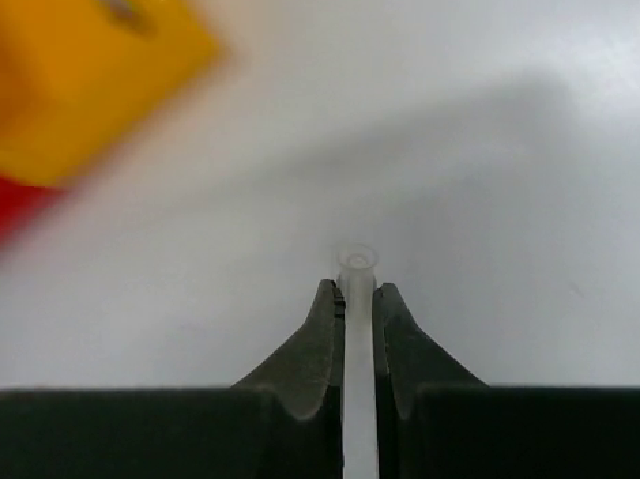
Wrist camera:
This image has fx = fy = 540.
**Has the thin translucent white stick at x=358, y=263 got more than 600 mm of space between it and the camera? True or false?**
False.

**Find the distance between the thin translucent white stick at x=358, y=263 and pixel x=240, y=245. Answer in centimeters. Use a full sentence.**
The estimated distance from pixel x=240, y=245 to the thin translucent white stick at x=358, y=263 is 5.9 cm.

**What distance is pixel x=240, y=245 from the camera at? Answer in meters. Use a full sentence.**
From the viewpoint of this photo, pixel x=240, y=245 is 0.262 m away.

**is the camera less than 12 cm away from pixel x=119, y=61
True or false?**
False.

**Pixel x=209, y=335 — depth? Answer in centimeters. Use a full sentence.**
The camera is separated from pixel x=209, y=335 by 28.0 cm.

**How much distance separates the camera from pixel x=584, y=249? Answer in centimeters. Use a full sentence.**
The depth of pixel x=584, y=249 is 20.8 cm.

